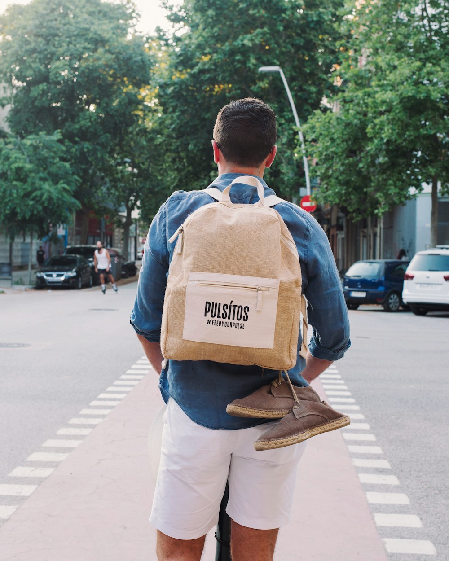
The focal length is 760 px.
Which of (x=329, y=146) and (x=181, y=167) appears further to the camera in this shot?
(x=181, y=167)

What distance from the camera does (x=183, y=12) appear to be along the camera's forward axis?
33.0m

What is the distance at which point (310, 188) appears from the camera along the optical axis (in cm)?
3192

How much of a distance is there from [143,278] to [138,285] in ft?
0.30

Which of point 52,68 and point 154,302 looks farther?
point 52,68

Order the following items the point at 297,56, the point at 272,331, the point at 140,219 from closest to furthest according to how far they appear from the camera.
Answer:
the point at 272,331 → the point at 297,56 → the point at 140,219

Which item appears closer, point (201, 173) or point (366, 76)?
point (366, 76)

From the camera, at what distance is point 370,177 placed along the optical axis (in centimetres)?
2481

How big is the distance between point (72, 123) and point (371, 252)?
16.8m

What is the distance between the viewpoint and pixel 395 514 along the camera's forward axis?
4188mm

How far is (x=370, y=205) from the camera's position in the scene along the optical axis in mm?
26250

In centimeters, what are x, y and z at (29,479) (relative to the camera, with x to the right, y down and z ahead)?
(-123, 126, 477)

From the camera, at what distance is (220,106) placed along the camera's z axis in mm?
33156

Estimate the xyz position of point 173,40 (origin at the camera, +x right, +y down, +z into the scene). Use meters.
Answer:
(-2.23, -10.40, 32.78)

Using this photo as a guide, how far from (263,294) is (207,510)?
2.19 ft

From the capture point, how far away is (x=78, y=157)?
3619 cm

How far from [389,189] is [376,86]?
125 inches

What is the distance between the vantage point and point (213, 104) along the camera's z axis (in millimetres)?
33344

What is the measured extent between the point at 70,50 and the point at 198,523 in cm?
3482

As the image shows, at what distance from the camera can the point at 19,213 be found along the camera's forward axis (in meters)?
29.6

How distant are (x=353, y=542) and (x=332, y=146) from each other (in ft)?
71.7

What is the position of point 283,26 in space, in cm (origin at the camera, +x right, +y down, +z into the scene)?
(240, -1042, 3097)

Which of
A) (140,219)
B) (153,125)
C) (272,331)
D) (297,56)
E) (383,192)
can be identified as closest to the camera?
(272,331)
